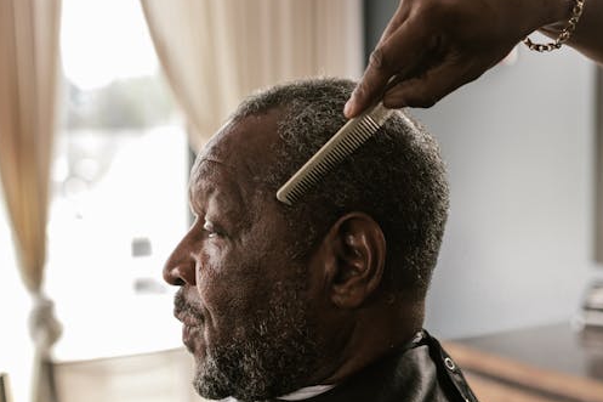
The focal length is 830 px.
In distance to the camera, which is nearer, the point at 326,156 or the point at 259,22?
the point at 326,156

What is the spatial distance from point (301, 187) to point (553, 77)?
2025 millimetres

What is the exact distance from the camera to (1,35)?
9.95 feet

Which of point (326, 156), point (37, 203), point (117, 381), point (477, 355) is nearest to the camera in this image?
point (326, 156)

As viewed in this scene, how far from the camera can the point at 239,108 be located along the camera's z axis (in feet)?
3.79

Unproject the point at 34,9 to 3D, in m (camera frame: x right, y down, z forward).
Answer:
(-0.96, -0.69, 3.09)

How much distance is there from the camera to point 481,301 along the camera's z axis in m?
3.19

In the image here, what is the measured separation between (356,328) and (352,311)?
27 mm

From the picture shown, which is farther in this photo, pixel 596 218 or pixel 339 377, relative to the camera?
pixel 596 218

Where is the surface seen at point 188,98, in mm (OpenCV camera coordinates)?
(-452, -409, 3405)

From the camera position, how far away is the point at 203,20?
3.43m

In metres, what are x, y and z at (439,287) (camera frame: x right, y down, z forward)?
(0.56, 0.35, 3.32)

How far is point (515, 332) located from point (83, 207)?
1.79m

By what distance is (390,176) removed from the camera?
1.06 m

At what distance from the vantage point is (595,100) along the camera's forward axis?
8.73ft

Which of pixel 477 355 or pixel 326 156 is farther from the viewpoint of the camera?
pixel 477 355

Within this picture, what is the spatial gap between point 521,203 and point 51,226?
177 centimetres

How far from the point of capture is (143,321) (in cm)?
346

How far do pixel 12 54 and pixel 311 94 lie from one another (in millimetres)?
2247

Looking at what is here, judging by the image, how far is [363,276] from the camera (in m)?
1.07

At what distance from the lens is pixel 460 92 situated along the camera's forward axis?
3.26m

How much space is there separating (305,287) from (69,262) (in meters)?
2.38

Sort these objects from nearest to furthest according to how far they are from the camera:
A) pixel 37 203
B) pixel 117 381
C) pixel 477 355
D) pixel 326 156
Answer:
pixel 326 156 < pixel 477 355 < pixel 117 381 < pixel 37 203
